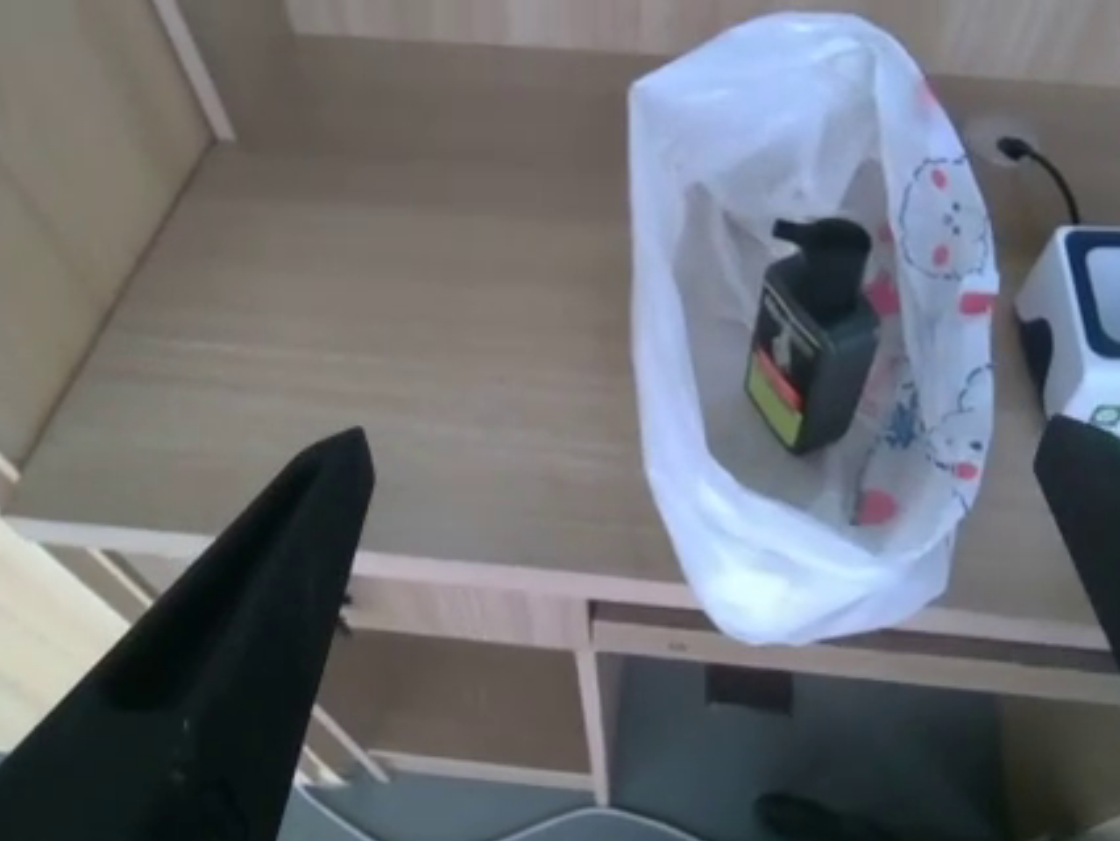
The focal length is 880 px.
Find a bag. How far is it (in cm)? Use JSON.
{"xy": [729, 526], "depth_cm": 38.6}
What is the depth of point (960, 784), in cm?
110.5
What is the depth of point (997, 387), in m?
0.533
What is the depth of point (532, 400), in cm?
52.3
